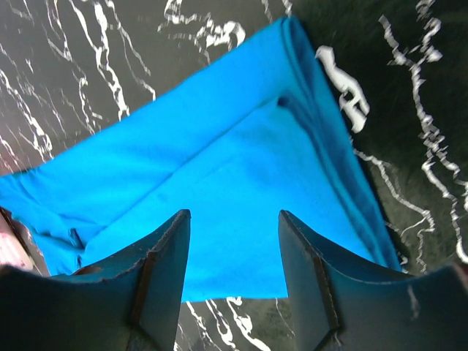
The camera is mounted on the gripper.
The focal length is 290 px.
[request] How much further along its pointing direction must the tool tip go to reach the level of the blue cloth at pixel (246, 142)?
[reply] Roughly 6.7 cm.
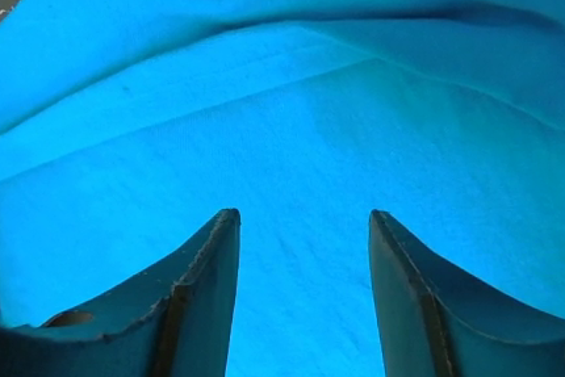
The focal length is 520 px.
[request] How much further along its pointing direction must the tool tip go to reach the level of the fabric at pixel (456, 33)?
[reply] Roughly 3.8 cm.
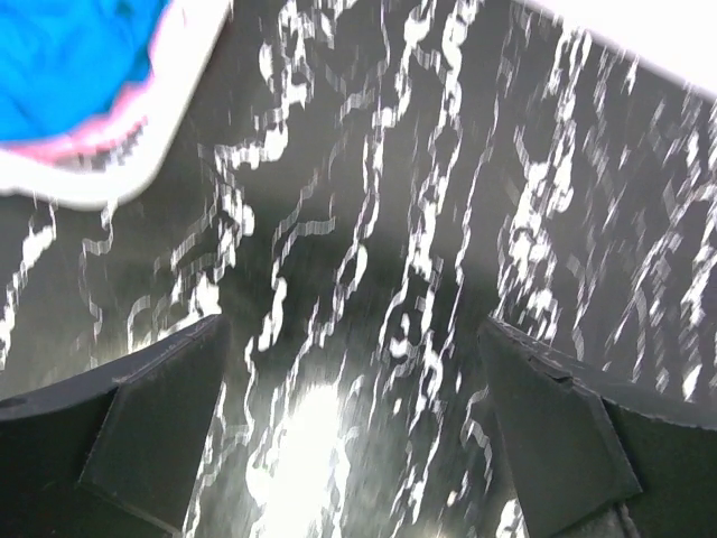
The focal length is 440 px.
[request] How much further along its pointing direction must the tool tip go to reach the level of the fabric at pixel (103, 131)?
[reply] Roughly 20.1 cm.
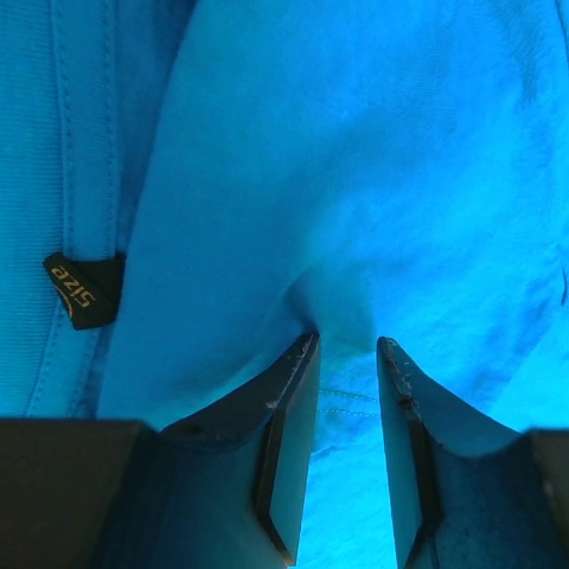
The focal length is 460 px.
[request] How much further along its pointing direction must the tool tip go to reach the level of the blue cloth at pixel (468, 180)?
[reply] Roughly 4.2 cm.
